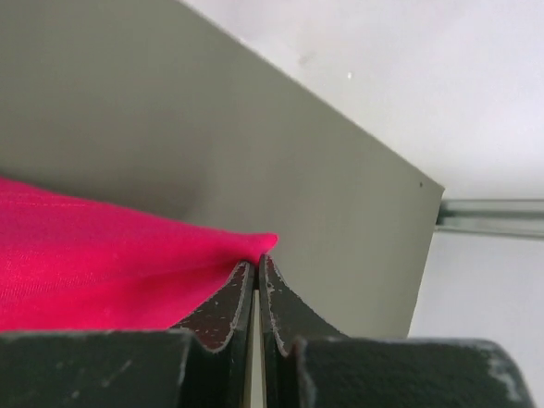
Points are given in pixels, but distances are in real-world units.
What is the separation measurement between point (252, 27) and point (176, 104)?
6.7 cm

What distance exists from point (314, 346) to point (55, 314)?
16.1cm

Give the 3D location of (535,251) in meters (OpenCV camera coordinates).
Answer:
(0.243, 0.044, 0.333)

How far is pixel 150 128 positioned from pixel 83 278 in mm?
89

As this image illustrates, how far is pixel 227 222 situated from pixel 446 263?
0.279 m

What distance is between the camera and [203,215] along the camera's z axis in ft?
0.719

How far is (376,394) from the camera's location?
30 mm

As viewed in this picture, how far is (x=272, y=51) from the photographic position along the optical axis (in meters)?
0.237

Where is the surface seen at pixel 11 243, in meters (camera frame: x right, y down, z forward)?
(-0.111, 0.017, 0.150)

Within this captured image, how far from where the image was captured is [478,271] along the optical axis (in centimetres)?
36.5

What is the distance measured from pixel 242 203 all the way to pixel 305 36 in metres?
0.107

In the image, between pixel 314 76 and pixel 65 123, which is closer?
pixel 65 123

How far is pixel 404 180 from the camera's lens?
327 millimetres

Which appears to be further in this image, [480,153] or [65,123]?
[480,153]

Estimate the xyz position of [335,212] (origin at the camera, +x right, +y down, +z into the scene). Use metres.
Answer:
(0.048, 0.006, 0.279)

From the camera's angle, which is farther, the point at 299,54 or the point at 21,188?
the point at 299,54

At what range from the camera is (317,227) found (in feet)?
0.884

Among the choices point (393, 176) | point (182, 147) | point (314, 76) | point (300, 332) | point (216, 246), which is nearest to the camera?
point (300, 332)

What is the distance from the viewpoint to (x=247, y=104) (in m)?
0.236

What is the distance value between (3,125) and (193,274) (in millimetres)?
112

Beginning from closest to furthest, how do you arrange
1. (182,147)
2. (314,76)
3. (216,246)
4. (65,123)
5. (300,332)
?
1. (300,332)
2. (216,246)
3. (65,123)
4. (182,147)
5. (314,76)

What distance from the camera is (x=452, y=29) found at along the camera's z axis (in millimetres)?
178

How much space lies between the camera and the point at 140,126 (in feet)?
0.651
